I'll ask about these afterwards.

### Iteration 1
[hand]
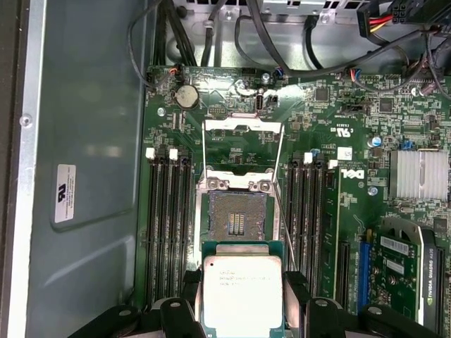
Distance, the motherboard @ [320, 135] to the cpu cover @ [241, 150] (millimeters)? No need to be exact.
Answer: 74 mm
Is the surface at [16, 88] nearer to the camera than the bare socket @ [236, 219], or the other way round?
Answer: the surface at [16, 88]
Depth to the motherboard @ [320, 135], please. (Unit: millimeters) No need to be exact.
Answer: 253 mm

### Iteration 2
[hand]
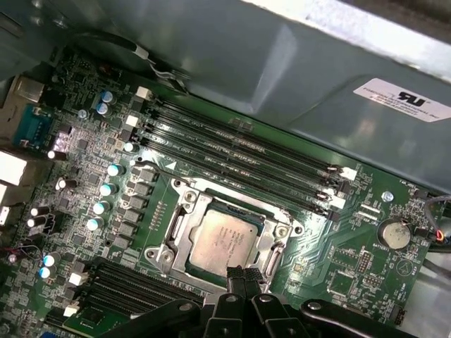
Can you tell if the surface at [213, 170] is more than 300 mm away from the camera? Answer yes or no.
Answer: no
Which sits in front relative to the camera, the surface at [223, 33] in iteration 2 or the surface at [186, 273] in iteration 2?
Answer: the surface at [223, 33] in iteration 2

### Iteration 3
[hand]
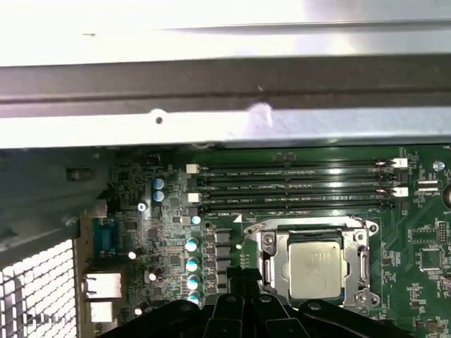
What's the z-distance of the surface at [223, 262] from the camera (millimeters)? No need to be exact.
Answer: 208 mm
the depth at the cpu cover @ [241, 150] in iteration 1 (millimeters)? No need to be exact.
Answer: 255 mm
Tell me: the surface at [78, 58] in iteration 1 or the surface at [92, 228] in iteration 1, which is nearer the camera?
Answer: the surface at [78, 58] in iteration 1
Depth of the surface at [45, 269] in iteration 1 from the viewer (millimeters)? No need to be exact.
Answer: 136 mm
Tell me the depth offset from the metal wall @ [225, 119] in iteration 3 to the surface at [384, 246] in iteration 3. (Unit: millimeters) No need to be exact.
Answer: 150 mm
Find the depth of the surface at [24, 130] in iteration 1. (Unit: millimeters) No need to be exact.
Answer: 108 mm
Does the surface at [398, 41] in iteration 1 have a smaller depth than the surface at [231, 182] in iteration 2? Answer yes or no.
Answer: no
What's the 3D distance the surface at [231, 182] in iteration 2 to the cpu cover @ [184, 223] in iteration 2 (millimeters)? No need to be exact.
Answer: 44 mm
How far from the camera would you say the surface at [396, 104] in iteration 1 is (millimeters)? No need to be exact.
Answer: 251 mm
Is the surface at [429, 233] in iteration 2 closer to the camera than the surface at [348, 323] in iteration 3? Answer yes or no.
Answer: no
